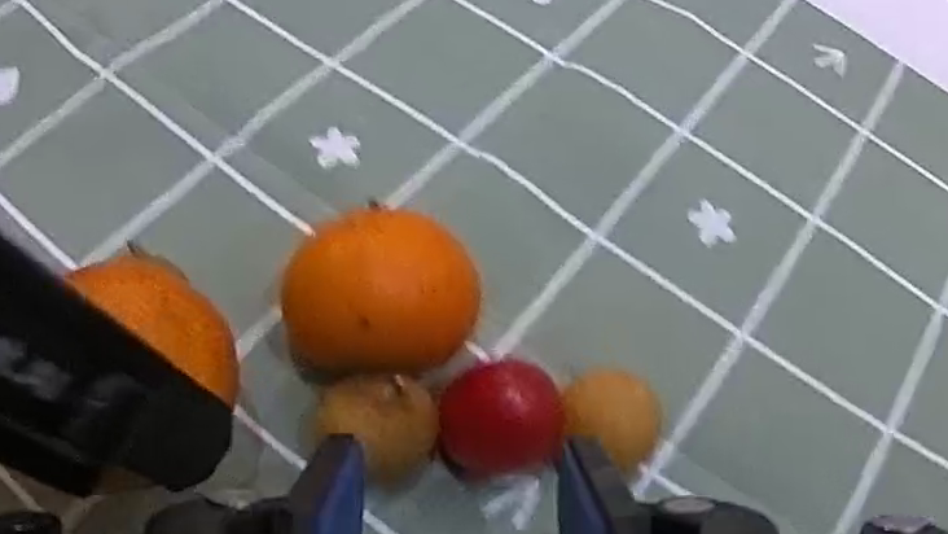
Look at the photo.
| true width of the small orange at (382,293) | 4 cm. |
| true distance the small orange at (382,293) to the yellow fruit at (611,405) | 6 cm. |
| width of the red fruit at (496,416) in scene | 3 cm. |
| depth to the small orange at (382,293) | 20 cm. |
